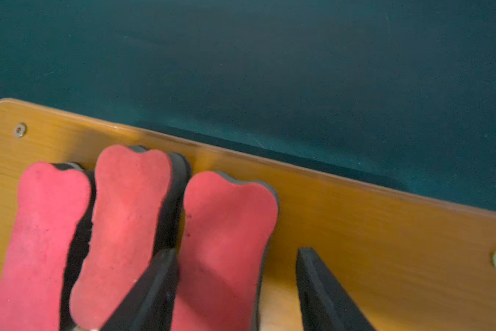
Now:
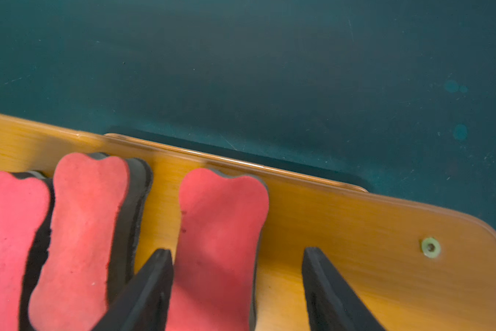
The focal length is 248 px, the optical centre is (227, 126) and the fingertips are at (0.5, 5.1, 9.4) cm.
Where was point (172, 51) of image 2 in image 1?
[199, 46]
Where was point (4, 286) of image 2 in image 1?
[46, 278]
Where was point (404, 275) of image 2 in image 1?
[471, 291]
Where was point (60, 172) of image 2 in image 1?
[101, 164]
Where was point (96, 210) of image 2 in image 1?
[138, 205]
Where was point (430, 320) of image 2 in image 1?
out of view
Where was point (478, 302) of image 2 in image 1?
out of view
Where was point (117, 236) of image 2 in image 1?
[159, 233]
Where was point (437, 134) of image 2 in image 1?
[484, 137]
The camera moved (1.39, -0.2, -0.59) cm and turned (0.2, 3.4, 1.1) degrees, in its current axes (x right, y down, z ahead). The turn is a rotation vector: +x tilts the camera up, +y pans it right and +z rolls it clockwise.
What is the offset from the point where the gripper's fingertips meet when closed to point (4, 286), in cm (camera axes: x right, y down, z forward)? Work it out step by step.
Same point in image 1: (46, 278)
Lens distortion: small
Corrected for the turn = (46, 278) rotated by (-0.2, -3.4, -1.1) degrees = (25, 290)
Parallax in x = 25 - 4 = 21 px
Pixels from centre = 25 - 227 = -202 px
Depth = (focal length * move right - pixels from centre * move ahead) / parallax = (248 * 1.39 - (-202) * (-0.59)) / 21 = (344.72 - 119.18) / 21 = 225.54 / 21 = 10.7 cm
Right of the camera ~ -9.7 cm
Down from the camera ~ 6.4 cm
From the fingertips = (right, down, depth) - fingertips = (-9.7, 6.4, 10.7) - (0.5, 5.1, 9.4) = (-10.2, 1.3, 1.3) cm
Would the fingertips close on that exact spot? no
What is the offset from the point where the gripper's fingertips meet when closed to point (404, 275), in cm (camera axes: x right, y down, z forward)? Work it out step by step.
Same point in image 1: (471, 291)
Lens distortion: small
Corrected for the turn = (471, 291) rotated by (-0.2, -3.4, -1.1) degrees = (447, 279)
Parallax in x = 447 - 404 = 43 px
Pixels from centre = 447 - 227 = 220 px
Depth = (focal length * move right - pixels from centre * move ahead) / parallax = (248 * 1.39 - 220 * (-0.59)) / 43 = (344.72 - (-129.8)) / 43 = 474.52 / 43 = 11.0 cm
Right of the camera ~ 7.9 cm
Down from the camera ~ 6.2 cm
From the fingertips = (right, down, depth) - fingertips = (7.9, 6.2, 11.0) - (0.5, 5.1, 9.4) = (7.4, 1.1, 1.6) cm
Would the fingertips close on that exact spot? no
